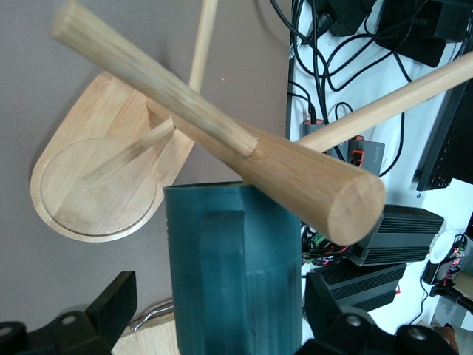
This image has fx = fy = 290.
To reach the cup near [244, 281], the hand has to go right.
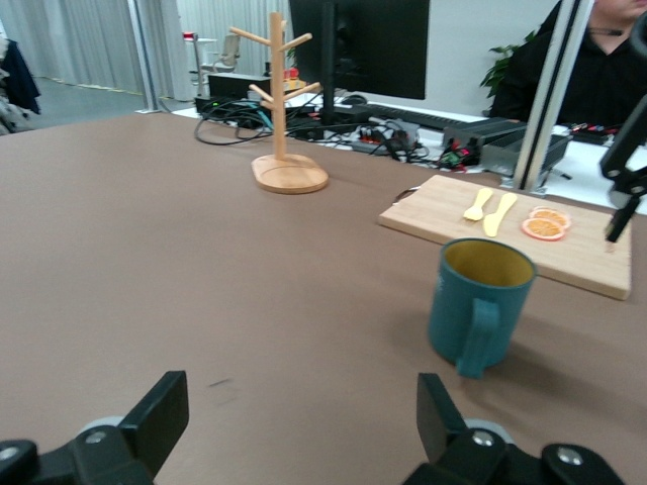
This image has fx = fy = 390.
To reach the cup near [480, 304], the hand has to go right.
